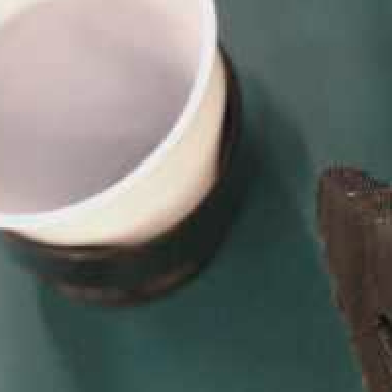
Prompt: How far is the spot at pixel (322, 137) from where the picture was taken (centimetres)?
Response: Roughly 37 centimetres from the viewpoint.

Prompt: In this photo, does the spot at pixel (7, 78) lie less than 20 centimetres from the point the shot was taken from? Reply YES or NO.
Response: NO

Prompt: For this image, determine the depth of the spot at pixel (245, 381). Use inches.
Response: It's 14 inches away.

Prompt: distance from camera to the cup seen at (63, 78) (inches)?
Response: I'd estimate 13 inches.

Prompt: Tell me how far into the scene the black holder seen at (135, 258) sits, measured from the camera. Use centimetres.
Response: 32 centimetres from the camera.

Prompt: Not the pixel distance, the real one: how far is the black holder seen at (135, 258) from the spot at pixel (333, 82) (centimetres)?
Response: It's about 9 centimetres.

